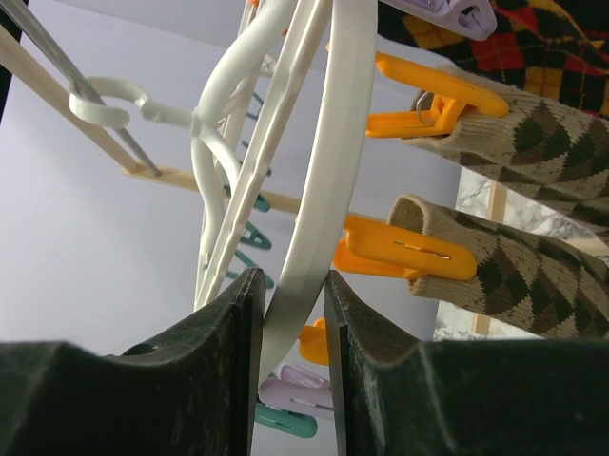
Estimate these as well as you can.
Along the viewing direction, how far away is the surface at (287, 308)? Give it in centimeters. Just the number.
13.5

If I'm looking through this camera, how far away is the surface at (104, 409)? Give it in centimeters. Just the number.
4.3

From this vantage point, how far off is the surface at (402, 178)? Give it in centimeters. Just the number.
82.7

